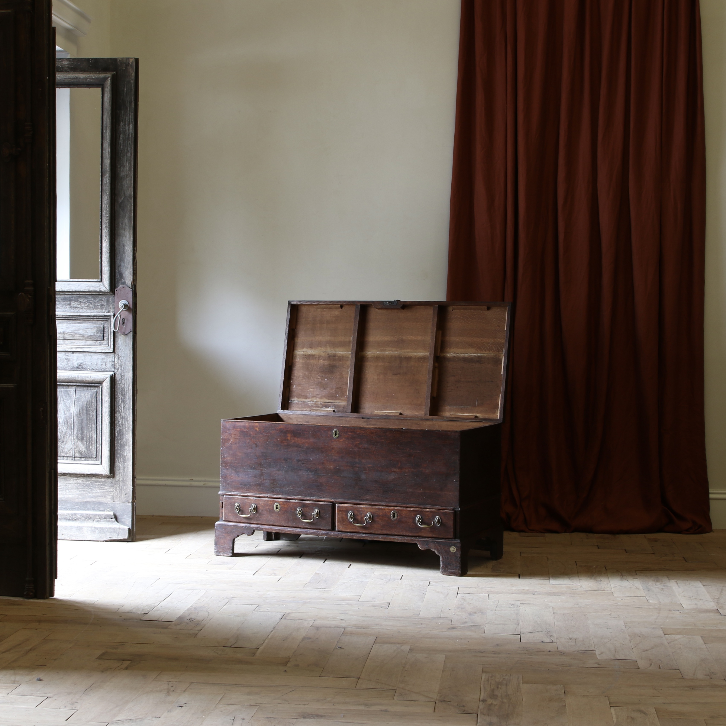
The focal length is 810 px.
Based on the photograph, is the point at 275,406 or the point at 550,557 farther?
the point at 275,406

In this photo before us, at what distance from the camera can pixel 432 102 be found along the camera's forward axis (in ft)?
13.9

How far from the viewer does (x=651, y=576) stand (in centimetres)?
325

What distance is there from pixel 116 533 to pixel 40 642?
1350mm

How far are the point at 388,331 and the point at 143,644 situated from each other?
1883 mm

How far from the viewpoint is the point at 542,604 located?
286cm

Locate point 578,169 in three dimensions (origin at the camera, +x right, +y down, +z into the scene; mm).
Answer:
(1074, -966, 4066)

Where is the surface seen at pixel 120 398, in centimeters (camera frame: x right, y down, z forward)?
(-115, 17, 386)

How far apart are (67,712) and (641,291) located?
313 cm

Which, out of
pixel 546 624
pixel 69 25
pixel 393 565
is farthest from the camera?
pixel 69 25

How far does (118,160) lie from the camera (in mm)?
3846

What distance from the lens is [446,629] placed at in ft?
8.54

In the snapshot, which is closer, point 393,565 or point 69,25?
point 393,565

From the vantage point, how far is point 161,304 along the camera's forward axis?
4.46 metres

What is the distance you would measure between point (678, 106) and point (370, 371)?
78.1 inches

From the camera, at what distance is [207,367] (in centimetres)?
444

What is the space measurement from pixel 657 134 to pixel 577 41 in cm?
61

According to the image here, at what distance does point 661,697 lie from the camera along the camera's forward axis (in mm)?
2098

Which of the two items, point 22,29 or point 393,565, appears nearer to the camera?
point 22,29

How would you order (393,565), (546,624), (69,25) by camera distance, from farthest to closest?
(69,25) > (393,565) > (546,624)

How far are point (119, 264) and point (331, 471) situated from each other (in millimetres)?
1463

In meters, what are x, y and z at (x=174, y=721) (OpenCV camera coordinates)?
(-0.45, 0.86, 1.95)

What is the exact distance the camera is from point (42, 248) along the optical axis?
2.86 m
